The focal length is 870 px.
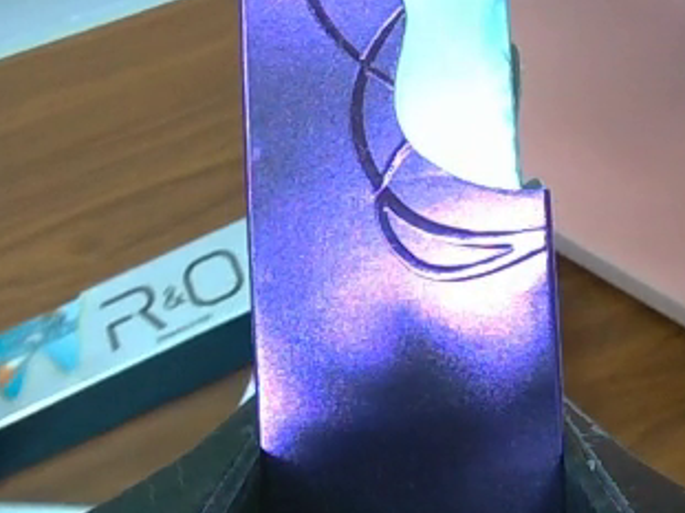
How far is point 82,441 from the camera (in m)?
0.386

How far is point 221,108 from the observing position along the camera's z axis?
0.482m

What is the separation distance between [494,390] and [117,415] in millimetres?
291

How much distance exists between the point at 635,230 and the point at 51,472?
0.272m

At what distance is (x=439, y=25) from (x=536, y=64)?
0.302 meters

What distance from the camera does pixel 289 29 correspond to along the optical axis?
0.132 m

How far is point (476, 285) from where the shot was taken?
0.123m

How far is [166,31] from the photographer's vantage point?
1.724 feet

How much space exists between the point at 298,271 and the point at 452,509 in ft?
0.132

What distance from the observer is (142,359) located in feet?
1.180

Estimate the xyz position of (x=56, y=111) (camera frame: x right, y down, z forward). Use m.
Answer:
(-0.160, -0.081, 0.508)

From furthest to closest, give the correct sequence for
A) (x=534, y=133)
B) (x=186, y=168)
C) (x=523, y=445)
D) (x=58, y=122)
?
1. (x=58, y=122)
2. (x=186, y=168)
3. (x=534, y=133)
4. (x=523, y=445)

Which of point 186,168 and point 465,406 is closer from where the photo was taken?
point 465,406

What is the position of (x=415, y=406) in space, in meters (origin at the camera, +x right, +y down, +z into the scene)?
(0.010, 0.021, 0.121)

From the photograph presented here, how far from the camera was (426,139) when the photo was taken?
0.417 ft

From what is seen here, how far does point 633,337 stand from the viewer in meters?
0.360

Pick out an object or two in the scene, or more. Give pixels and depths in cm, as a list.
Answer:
- silver box [64, 348]: 37.1 cm
- purple box [401, 183]: 12.7 cm

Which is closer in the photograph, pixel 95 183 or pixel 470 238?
pixel 470 238
